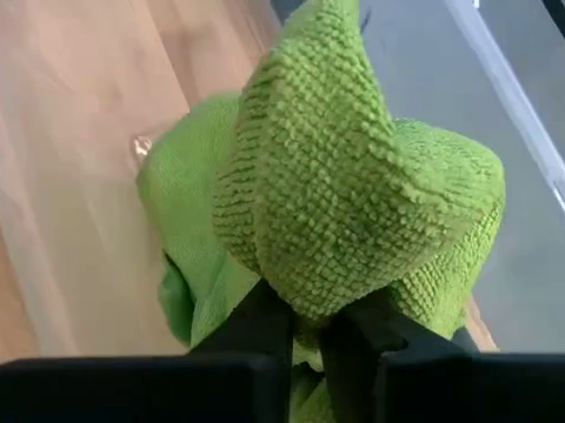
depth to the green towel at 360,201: 7.3 cm
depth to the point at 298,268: 7.7 cm
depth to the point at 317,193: 7.4 cm
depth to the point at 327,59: 7.2 cm
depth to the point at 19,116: 27.5 cm
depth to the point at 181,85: 29.3 cm
